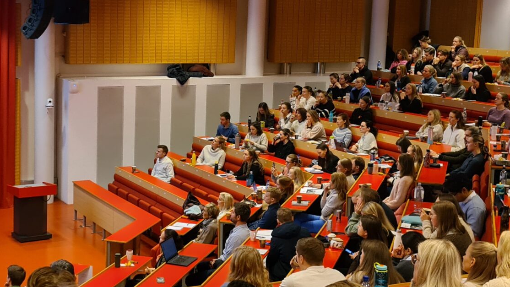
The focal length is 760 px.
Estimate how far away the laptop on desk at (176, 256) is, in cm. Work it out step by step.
Edges: (161, 242), (190, 265)
Actual size ≈ 37.5 cm
Apparent size = √((190 − 161)² + (265 − 242)²) = 37 px
Distance from the camera = focal length × actual size ÷ apparent size = 760 × 37.5 ÷ 37 = 770.3 cm
